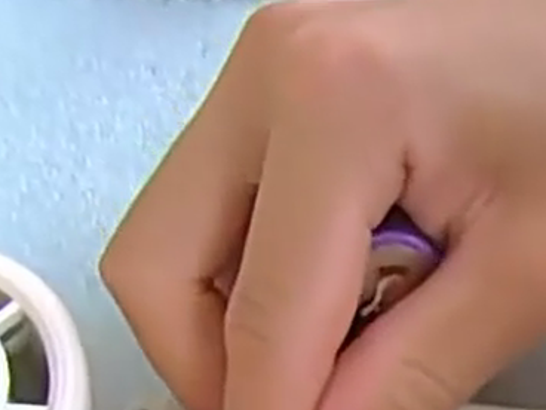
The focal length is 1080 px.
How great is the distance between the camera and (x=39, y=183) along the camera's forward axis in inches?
10.30

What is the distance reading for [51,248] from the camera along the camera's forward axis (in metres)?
0.251

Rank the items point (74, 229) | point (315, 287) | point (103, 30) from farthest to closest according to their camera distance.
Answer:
point (103, 30)
point (74, 229)
point (315, 287)

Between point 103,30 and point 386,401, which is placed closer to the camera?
point 386,401

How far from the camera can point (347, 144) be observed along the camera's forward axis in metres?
0.164

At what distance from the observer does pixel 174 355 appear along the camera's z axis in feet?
0.592

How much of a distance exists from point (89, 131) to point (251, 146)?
100 millimetres

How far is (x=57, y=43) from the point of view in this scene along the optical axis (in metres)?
0.286

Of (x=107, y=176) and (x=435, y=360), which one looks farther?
(x=107, y=176)

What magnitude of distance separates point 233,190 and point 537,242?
0.165ft

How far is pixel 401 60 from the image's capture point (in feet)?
0.544

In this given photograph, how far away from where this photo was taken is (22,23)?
291 mm

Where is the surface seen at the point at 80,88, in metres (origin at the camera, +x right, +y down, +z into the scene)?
(-0.048, -0.029, 0.278)

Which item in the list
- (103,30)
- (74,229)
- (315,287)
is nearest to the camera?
(315,287)

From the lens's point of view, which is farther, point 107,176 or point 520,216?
point 107,176

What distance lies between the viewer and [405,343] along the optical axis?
17.1 cm

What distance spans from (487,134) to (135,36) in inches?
5.60

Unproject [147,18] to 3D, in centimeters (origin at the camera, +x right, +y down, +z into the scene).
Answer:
(-3.3, -5.0, 29.2)

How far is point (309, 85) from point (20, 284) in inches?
2.30

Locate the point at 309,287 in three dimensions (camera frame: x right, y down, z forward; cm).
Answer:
(0.6, 1.2, 16.4)

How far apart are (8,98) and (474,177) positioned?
5.75 inches

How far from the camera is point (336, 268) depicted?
0.165m
